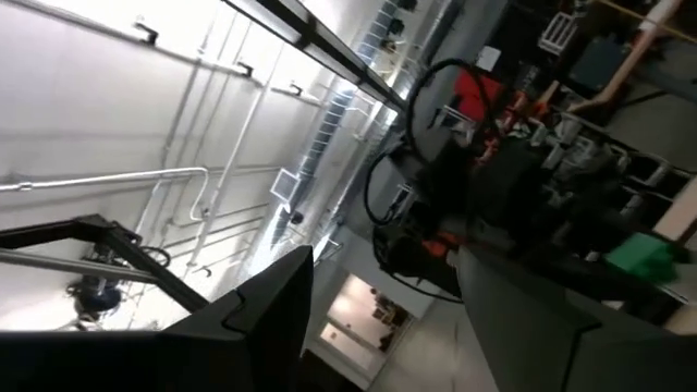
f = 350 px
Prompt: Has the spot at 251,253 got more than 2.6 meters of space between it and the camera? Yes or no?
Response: yes

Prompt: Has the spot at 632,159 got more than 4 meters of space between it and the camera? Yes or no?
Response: no

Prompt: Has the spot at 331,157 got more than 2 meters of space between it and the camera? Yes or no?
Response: yes

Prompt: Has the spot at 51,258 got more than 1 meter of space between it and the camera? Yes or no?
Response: no

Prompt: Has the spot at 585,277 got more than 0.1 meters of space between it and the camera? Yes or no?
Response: yes

